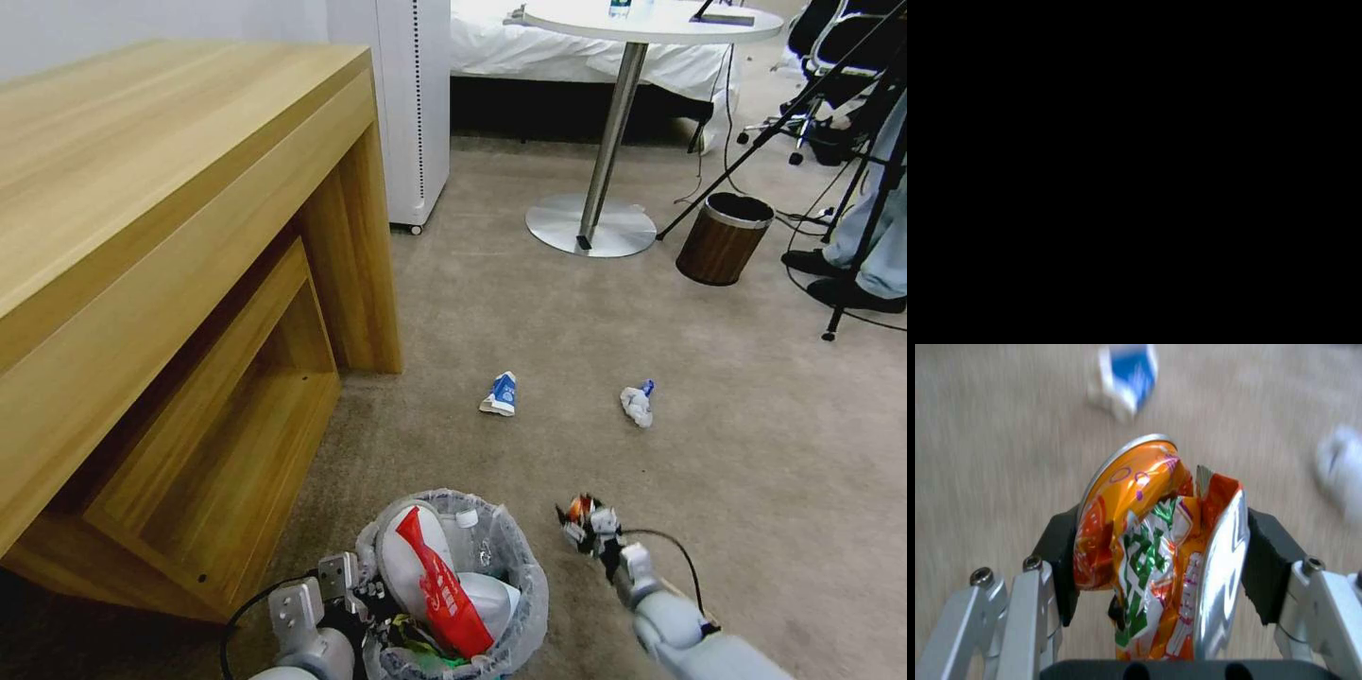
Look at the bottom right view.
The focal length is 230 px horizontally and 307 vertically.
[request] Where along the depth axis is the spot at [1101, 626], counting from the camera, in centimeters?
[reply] 22.1
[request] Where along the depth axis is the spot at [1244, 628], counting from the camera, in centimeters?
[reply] 24.0
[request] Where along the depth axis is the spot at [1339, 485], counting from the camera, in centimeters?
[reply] 31.7
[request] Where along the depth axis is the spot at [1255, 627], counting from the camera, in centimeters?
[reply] 24.3
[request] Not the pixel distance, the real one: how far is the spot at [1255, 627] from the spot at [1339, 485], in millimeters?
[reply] 212
